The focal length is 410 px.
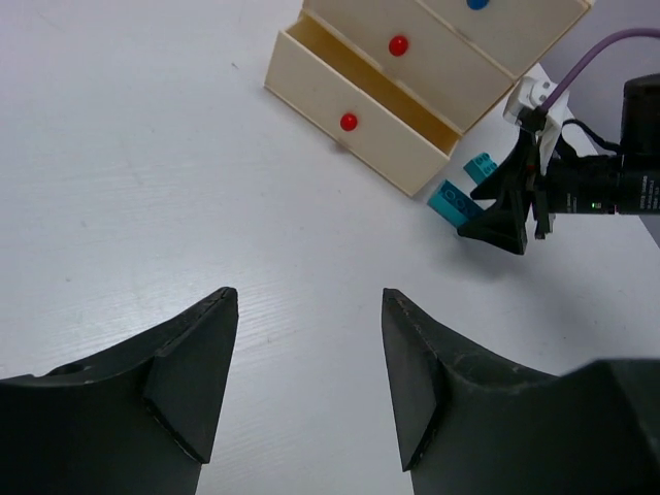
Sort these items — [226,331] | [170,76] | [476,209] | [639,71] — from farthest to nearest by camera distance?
[639,71] → [476,209] → [170,76] → [226,331]

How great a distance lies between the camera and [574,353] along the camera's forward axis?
1.580ft

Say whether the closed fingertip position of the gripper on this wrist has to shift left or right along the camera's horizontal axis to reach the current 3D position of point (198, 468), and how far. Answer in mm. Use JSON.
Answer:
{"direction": "left", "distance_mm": 28}

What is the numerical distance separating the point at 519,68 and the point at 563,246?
29.0cm

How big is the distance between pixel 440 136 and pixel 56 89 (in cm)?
40.4

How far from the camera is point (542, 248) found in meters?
0.539

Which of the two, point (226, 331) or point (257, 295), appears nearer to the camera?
point (226, 331)

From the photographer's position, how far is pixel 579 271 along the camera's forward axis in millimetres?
544

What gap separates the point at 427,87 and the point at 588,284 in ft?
1.141

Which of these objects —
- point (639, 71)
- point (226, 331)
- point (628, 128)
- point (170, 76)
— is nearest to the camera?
point (226, 331)

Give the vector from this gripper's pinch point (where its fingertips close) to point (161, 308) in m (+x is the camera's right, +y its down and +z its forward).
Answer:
(-0.132, 0.032, 0.194)

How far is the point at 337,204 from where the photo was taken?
45.2 centimetres

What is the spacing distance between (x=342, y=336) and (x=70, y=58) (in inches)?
15.63

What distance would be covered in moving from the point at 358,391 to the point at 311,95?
319 mm

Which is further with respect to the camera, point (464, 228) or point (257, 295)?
point (464, 228)

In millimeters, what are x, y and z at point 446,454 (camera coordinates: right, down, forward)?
(22, 36, 72)

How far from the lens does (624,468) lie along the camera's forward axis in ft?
0.110

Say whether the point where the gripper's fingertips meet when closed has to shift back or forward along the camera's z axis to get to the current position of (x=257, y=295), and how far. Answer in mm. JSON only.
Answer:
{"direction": "forward", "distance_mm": 228}

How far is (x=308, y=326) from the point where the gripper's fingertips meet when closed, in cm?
23.9

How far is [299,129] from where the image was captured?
1.569 ft

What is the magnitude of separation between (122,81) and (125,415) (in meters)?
0.447

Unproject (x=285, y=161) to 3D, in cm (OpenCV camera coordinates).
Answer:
(-4.1, -10.0, 45.1)

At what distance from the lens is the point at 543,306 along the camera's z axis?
19.52 inches

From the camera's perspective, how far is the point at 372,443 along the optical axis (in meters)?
0.358

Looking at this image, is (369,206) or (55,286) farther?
(369,206)

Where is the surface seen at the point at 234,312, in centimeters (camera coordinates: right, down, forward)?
(-3.2, 2.3, 14.8)

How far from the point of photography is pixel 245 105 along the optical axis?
1.525 ft
